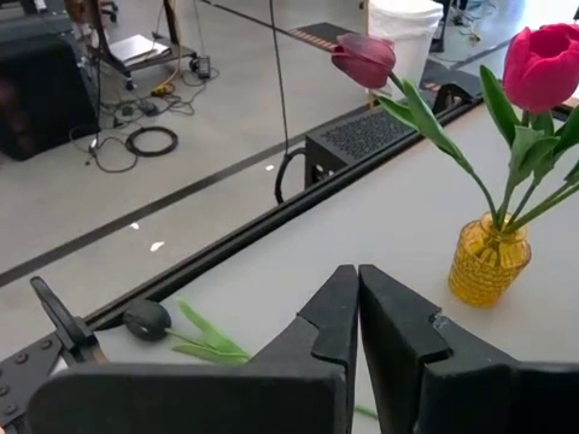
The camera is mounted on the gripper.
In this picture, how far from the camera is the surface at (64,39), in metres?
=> 2.11 meters
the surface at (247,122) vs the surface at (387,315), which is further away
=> the surface at (247,122)
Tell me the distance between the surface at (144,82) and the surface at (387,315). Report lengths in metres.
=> 3.19 meters
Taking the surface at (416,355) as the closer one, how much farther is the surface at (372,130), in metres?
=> 1.20 meters
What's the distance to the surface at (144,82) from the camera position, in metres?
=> 2.91 meters
